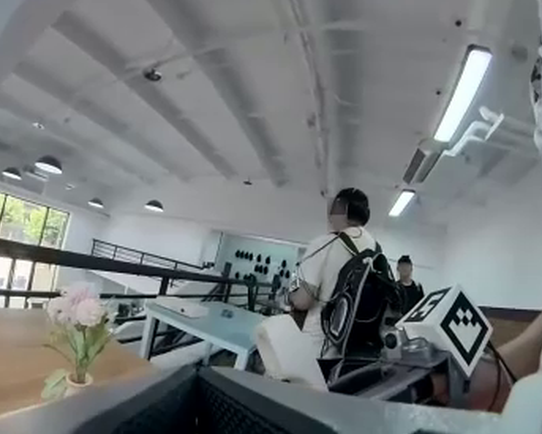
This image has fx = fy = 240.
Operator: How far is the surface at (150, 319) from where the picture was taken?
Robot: 1.36 m
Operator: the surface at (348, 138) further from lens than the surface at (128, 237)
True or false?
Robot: false
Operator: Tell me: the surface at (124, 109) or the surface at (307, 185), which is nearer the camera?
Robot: the surface at (124, 109)
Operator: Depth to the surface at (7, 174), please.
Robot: 3.53 m
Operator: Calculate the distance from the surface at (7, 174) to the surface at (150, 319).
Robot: 6.19 m
